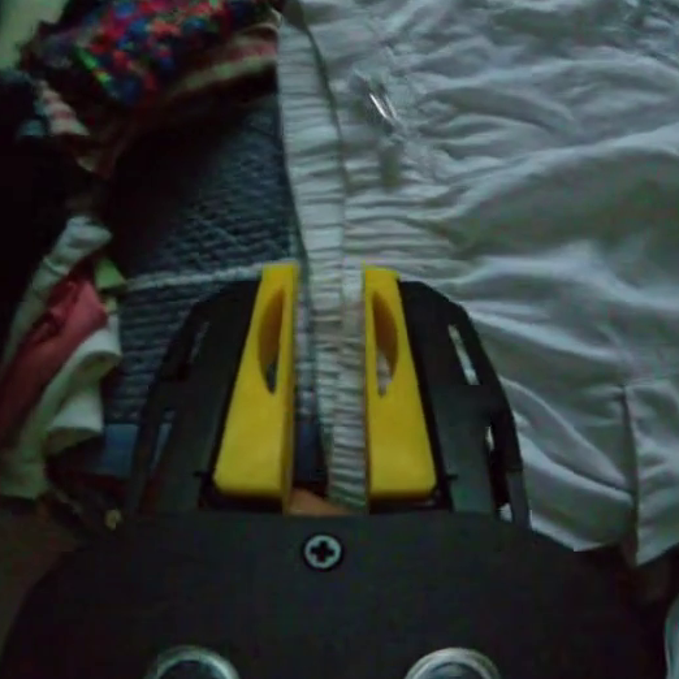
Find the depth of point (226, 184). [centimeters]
27.4 centimeters
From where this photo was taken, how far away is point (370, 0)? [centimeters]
26.4 centimeters
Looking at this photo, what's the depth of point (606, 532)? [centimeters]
19.7 centimeters
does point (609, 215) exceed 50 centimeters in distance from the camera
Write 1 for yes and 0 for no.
0
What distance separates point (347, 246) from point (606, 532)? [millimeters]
268 millimeters
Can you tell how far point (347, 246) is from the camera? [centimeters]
23.9 centimeters
